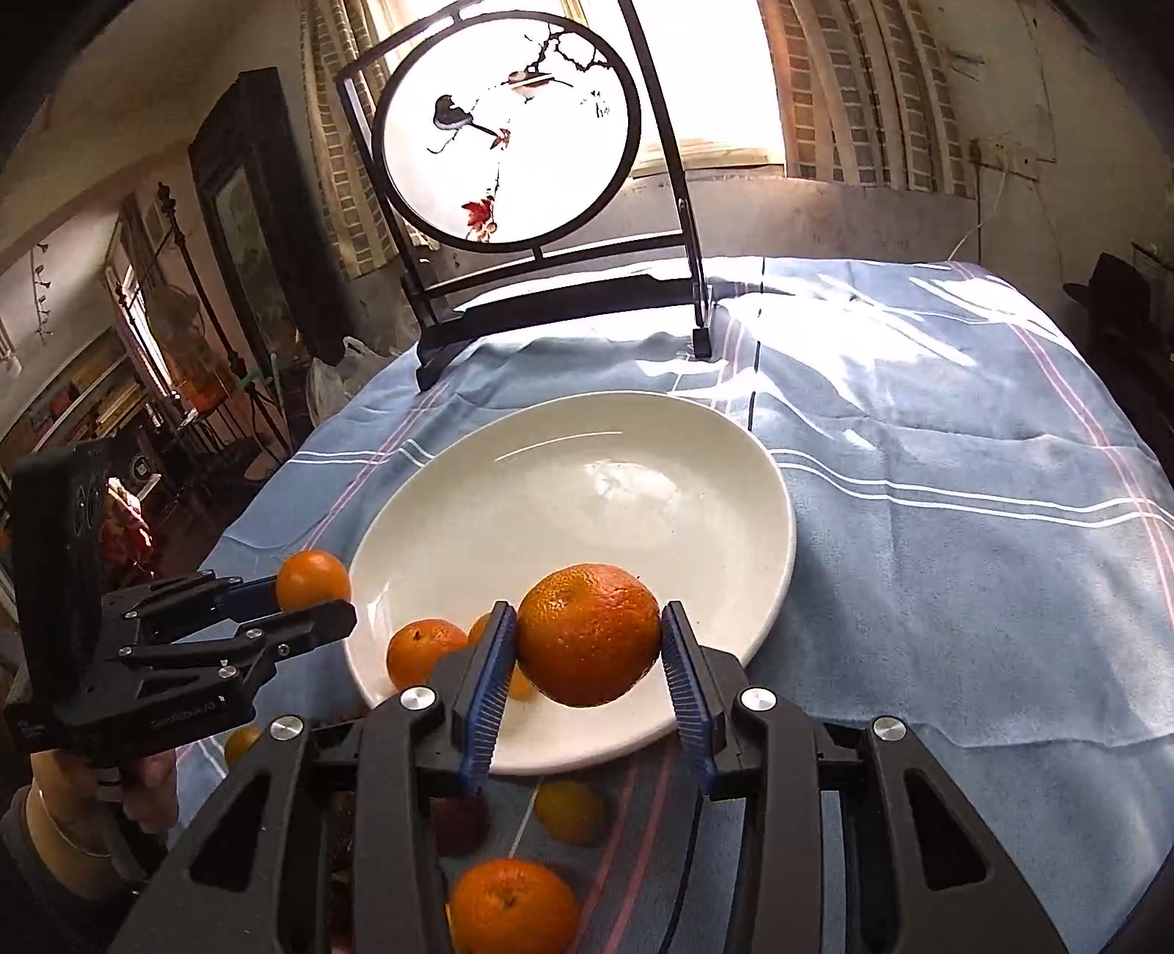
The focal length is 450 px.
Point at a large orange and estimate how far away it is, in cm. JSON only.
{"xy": [588, 624], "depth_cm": 11.3}
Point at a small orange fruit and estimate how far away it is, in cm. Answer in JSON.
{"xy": [413, 650], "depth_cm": 18.9}
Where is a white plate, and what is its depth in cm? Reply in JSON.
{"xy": [654, 485], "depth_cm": 27.7}
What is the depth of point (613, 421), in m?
0.313
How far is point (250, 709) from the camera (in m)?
0.106
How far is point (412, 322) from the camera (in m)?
1.169
